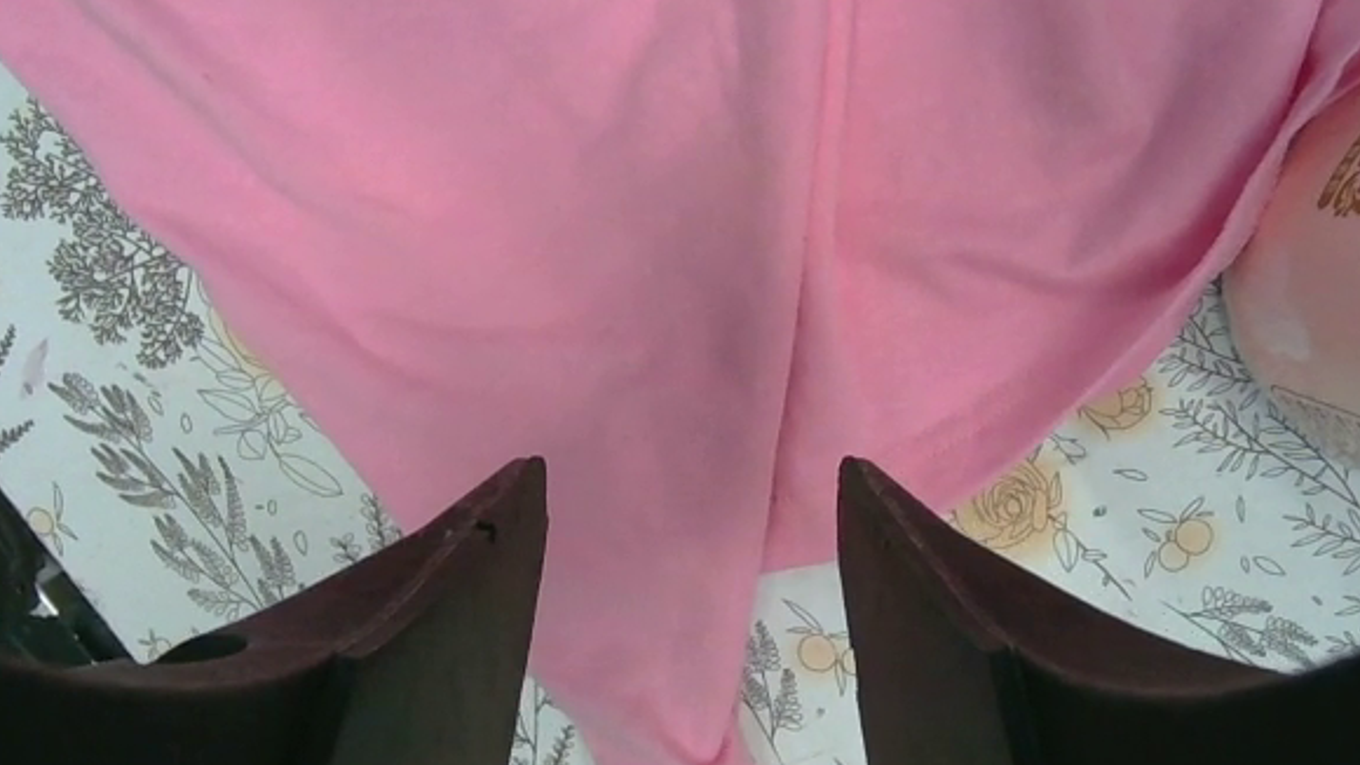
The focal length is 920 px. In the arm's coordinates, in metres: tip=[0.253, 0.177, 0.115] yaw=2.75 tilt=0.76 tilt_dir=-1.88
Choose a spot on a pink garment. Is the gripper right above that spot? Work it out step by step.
Pink garment: pixel (688, 144)
Going straight down, the gripper lands at: (719, 397)
Error right in the image ≈ -0.008 m
Error up in the image ≈ 0.064 m
Image right, in the arm's axes = (cos(yaw), sin(yaw)) = (cos(2.75), sin(2.75)) = (-0.924, 0.382)
Image up, in the arm's axes = (-sin(yaw), cos(yaw)) = (-0.382, -0.924)
Move = error right × image right + error up × image up = -0.008 × (-0.924, 0.382) + 0.064 × (-0.382, -0.924) = (-0.017, -0.062) m
Target = tip + move = (0.253, 0.177) + (-0.017, -0.062) = (0.236, 0.115) m
Length of the move = √((-0.017)² + (-0.062)²) = 0.064 m
Lined up (within 0.02 m)? 0.064 ≥ 0.02, so no
